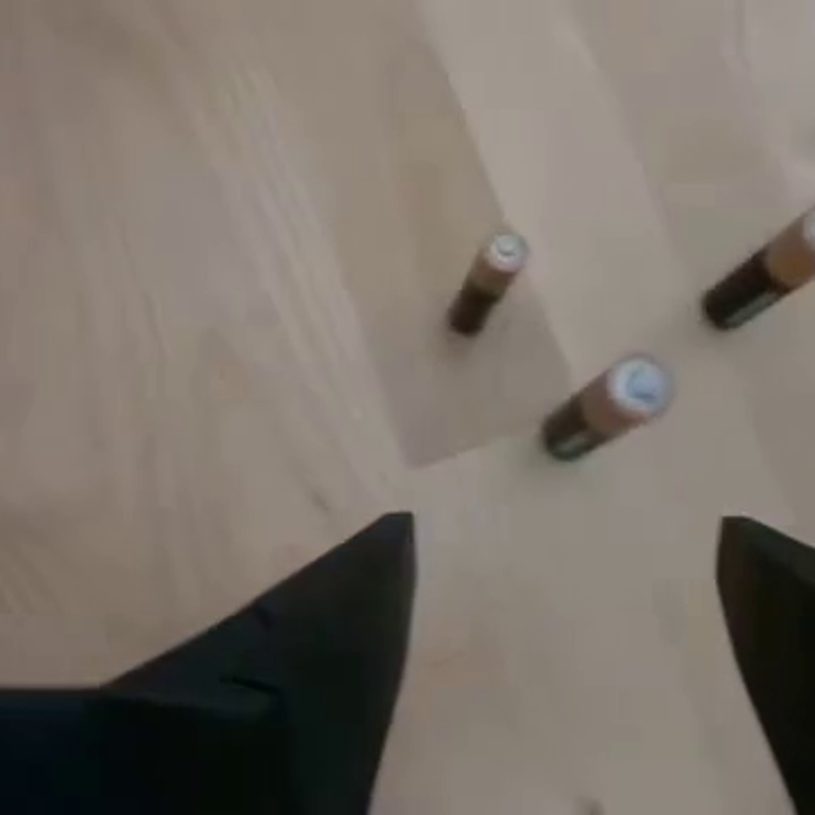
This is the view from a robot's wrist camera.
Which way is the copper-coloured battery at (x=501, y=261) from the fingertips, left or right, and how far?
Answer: Left by 1.1cm.
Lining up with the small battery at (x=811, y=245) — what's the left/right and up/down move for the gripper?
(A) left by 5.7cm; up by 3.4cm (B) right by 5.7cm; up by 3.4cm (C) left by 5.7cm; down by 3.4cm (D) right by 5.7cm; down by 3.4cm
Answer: B
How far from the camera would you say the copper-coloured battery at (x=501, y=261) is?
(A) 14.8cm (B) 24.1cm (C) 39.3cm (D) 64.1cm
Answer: A
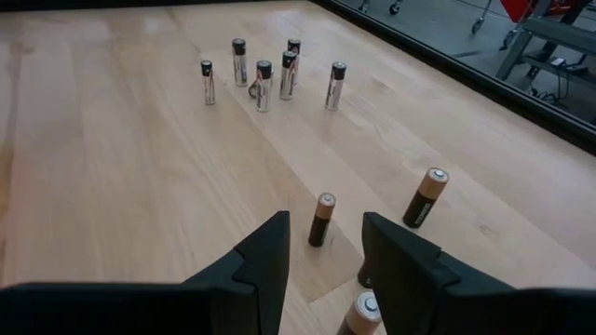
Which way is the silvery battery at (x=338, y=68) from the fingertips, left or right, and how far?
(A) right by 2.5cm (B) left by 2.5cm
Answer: A
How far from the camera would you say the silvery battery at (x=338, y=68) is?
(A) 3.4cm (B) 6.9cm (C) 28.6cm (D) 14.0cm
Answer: C
